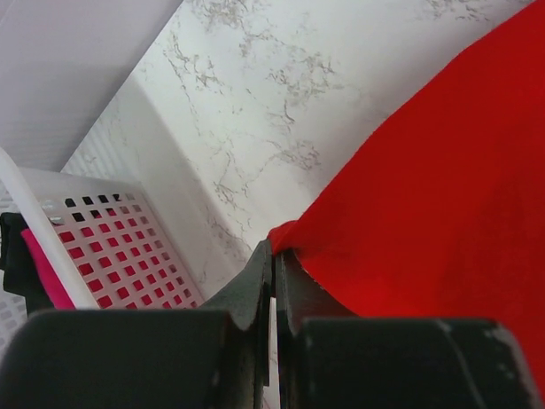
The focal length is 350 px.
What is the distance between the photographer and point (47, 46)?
208mm

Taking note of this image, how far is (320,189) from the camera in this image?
0.21 metres

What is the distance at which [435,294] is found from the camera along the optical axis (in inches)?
7.66

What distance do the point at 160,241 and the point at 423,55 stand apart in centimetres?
21.1

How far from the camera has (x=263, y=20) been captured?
0.676ft

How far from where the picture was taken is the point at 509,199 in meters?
0.17

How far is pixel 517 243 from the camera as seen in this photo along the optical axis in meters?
0.18

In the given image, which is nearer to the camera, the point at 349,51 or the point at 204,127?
the point at 349,51

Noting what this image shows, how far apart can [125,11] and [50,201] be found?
126 millimetres

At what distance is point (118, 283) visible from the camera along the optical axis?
0.20 metres

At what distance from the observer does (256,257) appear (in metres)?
0.12

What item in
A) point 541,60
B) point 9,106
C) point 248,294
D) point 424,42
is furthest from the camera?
point 9,106

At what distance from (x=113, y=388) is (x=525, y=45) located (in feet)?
0.63

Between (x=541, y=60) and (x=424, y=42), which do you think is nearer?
(x=541, y=60)

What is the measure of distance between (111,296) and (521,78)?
234 mm

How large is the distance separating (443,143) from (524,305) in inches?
3.77

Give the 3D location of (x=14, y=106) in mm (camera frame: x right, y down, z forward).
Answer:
(-174, -66, 235)

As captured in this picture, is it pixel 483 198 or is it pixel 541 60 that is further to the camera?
pixel 483 198

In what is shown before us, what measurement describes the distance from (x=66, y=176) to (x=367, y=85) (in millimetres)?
192

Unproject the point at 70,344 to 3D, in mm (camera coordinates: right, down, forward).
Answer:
(-19, 13, 32)

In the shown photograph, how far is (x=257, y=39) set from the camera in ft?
0.69

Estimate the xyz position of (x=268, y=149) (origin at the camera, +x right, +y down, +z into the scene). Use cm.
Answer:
(-0.3, -3.5, 22.4)

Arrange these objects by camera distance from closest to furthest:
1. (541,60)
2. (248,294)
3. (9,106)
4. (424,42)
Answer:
(248,294) → (541,60) → (424,42) → (9,106)
